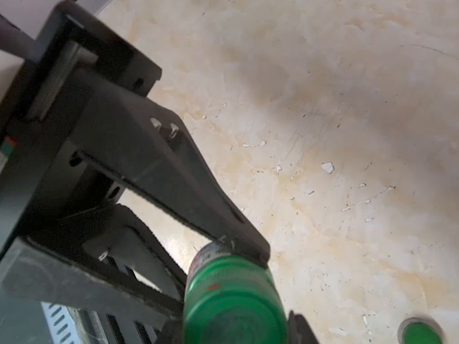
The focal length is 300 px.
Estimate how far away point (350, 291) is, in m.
0.30
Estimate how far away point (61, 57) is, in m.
0.10
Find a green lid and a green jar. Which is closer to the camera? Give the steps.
Green lid: at (421, 343), depth ≈ 26.5 cm
Green jar: at (236, 332), depth ≈ 9.2 cm
Comparison: 9.2 < 26.5
Answer: green jar
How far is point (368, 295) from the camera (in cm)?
29.6
